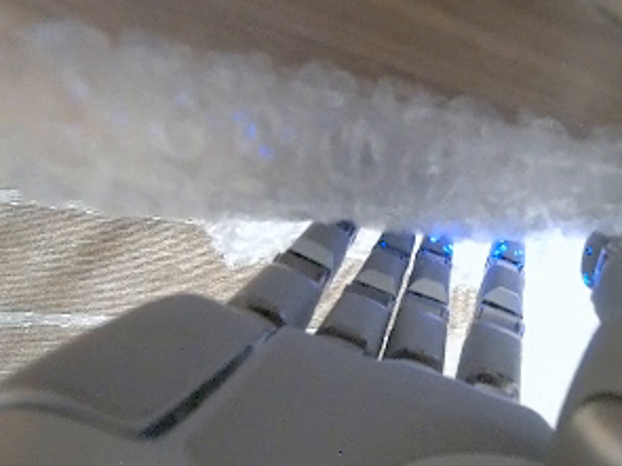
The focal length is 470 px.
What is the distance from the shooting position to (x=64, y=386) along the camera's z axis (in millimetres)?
66

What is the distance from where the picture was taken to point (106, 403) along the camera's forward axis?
65mm

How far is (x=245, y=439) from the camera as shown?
62mm

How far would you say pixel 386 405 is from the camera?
64mm

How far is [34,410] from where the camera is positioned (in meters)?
0.064

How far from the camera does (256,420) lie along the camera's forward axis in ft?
0.209

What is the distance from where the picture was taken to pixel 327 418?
0.063 meters

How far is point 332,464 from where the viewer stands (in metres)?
0.058
